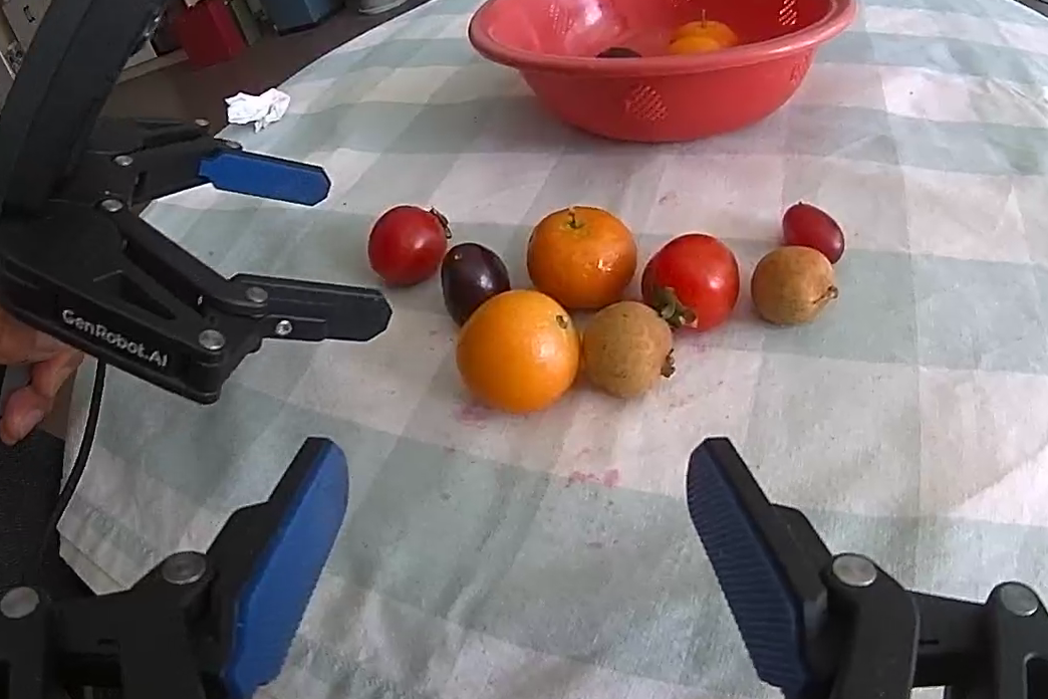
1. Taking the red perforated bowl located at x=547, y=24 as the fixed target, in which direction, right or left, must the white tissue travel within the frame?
Right
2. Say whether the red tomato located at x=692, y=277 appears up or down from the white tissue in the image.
Down
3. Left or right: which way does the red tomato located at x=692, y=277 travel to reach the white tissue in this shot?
Left
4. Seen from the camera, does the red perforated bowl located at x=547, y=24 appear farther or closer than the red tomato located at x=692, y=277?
Farther
